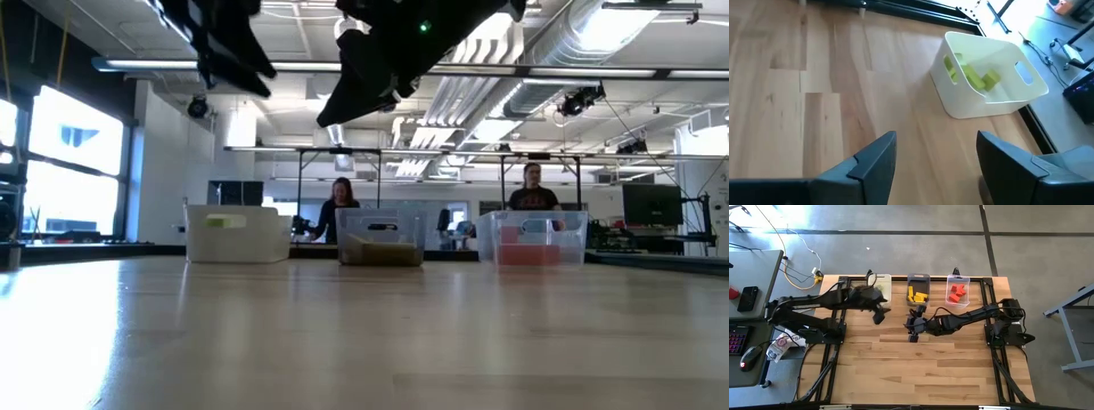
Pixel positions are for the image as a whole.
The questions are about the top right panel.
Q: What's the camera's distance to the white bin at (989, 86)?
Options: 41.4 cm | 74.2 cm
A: 41.4 cm
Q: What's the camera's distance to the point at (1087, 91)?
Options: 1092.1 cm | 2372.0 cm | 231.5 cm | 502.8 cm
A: 231.5 cm
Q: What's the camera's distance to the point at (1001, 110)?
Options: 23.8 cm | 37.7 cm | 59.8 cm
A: 37.7 cm
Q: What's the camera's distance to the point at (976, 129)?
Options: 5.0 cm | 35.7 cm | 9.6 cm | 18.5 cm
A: 35.7 cm
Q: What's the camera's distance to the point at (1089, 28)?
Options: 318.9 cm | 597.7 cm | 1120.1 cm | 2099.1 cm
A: 318.9 cm
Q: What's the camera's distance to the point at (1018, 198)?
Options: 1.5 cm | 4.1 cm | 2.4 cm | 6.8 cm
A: 6.8 cm
